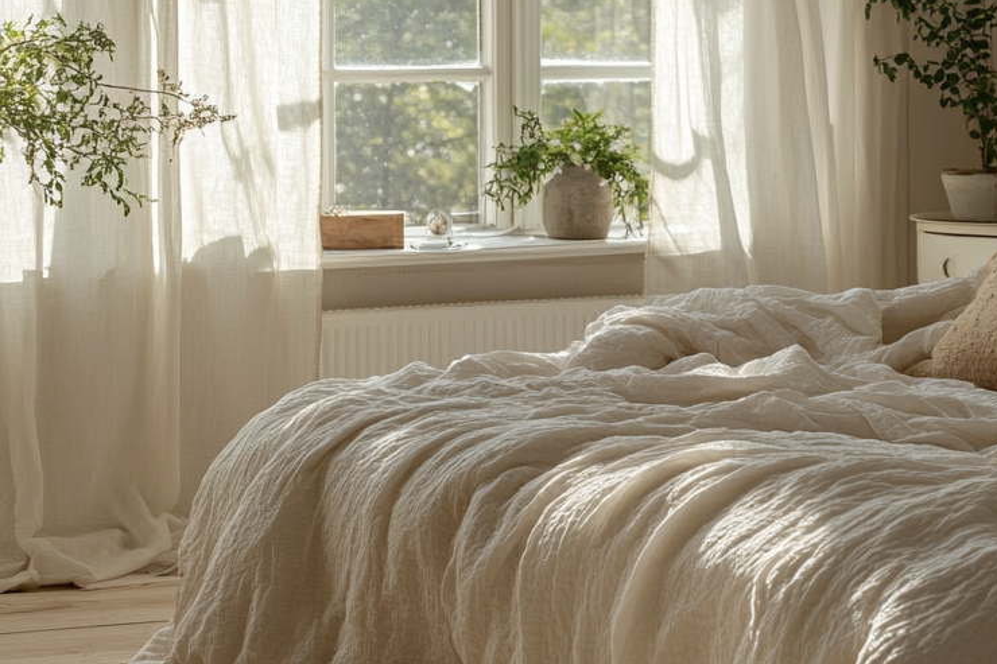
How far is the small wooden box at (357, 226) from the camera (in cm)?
459.4
